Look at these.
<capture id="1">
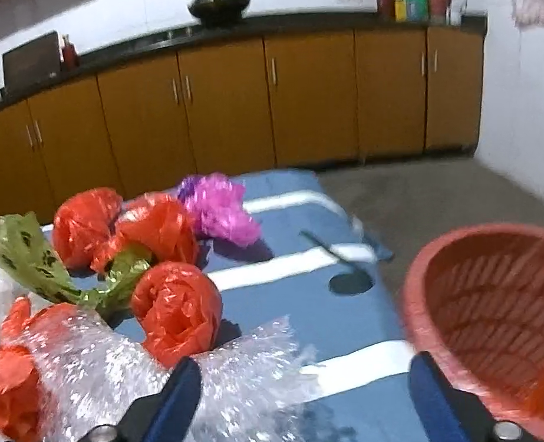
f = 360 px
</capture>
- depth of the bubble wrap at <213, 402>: 161 mm
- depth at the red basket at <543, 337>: 339 mm
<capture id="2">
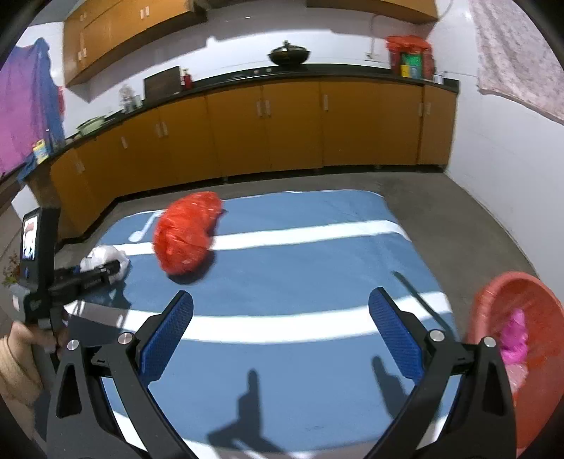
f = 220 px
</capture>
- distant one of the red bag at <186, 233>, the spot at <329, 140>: the spot at <329, 140>
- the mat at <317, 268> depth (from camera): 241 mm
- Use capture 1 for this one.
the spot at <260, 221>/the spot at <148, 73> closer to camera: the spot at <260, 221>
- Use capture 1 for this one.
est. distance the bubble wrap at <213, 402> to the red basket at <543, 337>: 410 mm
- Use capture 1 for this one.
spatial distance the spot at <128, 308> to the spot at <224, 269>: 98 mm
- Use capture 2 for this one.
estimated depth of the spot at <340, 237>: 276 mm
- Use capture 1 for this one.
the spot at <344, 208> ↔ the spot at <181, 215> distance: 1217 mm
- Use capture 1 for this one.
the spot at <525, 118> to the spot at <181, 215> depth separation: 1059 mm
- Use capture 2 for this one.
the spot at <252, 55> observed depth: 1402 mm
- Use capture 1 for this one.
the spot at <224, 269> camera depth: 336 mm
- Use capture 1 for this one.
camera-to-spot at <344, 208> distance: 1487 mm
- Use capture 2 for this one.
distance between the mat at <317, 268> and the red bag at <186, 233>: 154 mm
